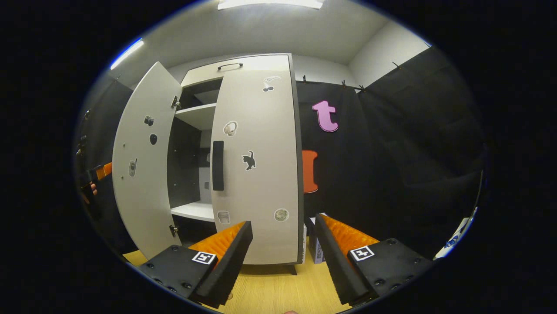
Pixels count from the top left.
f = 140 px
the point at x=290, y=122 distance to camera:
44 cm.
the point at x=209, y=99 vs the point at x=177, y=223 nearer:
The point at x=177, y=223.
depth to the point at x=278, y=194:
41 cm.
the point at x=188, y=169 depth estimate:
61 cm.
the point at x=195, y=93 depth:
55 cm.
